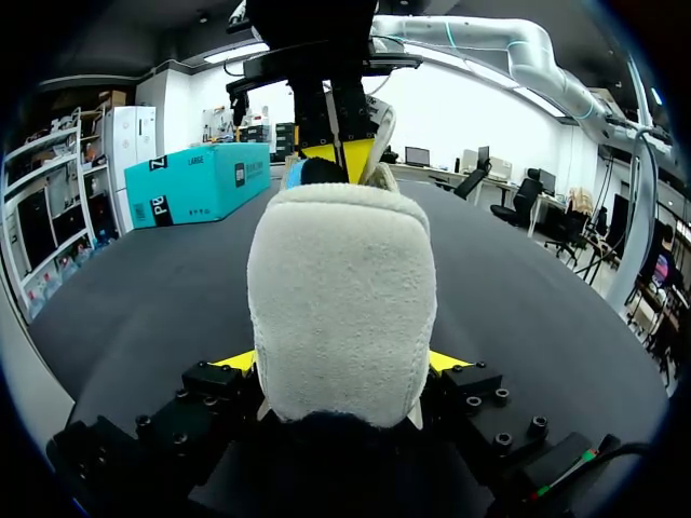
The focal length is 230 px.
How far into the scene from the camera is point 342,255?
5.3 cm

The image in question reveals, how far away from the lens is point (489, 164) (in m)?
1.91

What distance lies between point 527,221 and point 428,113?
2.09m

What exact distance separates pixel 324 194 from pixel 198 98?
4.16m

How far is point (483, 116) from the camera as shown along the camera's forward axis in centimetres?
249.7

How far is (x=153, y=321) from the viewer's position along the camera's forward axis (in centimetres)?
15.6

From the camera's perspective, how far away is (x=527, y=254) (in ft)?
1.06

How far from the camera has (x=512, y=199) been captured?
9.396 feet

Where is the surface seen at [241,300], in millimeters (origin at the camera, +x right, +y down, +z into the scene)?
(-95, 34, 196)

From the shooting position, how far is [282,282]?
0.06 m

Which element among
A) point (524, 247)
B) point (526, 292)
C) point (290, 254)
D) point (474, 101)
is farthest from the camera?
point (474, 101)

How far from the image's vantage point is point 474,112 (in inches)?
97.95

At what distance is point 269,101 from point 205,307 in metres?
3.43

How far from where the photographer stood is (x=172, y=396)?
0.326 feet

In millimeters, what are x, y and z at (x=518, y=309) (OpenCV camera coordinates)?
(189, 48, 189)

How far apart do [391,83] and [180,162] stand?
3.25 metres

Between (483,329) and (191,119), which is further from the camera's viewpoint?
(191,119)

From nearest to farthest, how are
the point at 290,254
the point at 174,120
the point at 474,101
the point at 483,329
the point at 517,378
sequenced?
1. the point at 290,254
2. the point at 517,378
3. the point at 483,329
4. the point at 174,120
5. the point at 474,101

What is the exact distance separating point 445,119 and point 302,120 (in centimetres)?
352.0

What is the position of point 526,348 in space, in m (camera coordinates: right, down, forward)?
(0.160, 0.073, 0.142)

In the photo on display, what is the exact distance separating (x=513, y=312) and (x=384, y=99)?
3289mm

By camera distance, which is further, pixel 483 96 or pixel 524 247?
pixel 483 96

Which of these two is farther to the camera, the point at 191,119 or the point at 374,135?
the point at 191,119
